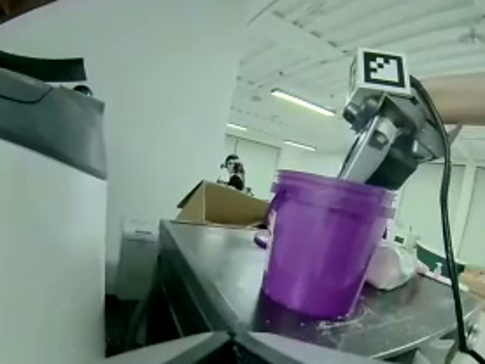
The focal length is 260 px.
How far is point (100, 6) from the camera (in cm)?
112.7
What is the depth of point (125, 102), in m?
1.329
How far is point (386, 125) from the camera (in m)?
0.279
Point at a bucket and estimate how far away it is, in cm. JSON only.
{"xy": [326, 223], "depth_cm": 27.9}
